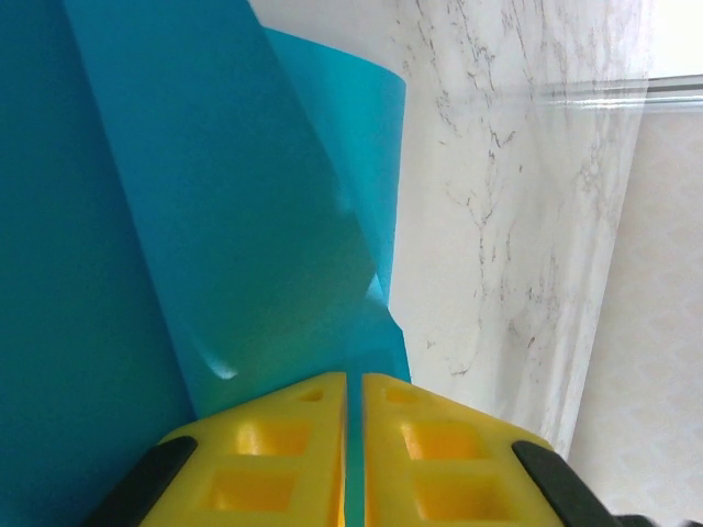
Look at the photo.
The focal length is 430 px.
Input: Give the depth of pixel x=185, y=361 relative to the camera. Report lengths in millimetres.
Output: approximately 67 millimetres
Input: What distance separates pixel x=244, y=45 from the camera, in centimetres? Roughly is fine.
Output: approximately 6 centimetres
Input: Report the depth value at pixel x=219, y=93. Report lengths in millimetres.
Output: approximately 63 millimetres
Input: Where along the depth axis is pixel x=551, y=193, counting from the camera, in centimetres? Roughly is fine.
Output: approximately 25 centimetres
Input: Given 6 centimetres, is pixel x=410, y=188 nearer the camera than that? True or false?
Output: false
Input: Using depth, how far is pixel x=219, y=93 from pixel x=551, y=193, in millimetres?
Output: approximately 233 millimetres
